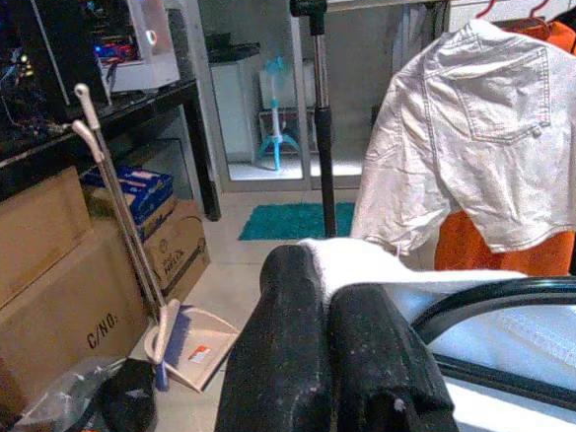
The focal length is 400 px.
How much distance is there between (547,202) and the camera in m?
0.765

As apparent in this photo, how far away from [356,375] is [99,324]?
3.765ft

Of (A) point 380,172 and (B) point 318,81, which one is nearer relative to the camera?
(B) point 318,81

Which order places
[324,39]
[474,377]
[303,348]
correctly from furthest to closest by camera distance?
1. [324,39]
2. [474,377]
3. [303,348]

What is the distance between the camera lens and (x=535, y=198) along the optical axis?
0.770 meters

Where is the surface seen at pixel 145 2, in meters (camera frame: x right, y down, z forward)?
(-0.481, -0.721, 1.344)

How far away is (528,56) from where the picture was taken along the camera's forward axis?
2.335 ft

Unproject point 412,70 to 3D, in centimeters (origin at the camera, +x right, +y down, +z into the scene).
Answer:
(26.4, -30.7, 84.3)

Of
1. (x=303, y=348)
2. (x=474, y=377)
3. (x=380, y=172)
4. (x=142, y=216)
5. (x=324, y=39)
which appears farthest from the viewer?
(x=142, y=216)

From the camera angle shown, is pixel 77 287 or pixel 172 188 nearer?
pixel 77 287

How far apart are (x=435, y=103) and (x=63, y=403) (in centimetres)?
103.9

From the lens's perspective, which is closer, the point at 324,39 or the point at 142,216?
the point at 324,39

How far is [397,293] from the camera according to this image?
3.58 inches

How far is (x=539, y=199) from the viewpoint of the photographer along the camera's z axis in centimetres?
76.8

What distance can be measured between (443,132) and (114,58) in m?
1.161

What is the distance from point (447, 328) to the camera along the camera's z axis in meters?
0.094

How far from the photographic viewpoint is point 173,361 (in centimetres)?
112.2

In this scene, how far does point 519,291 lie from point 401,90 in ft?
2.785

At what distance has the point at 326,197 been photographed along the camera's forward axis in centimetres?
75.7

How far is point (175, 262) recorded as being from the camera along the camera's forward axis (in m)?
1.342

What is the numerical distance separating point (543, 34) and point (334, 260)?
91.5cm

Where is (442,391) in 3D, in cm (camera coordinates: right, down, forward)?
(2.4, 2.7, 6.1)

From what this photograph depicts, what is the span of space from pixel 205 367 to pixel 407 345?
3.813 feet
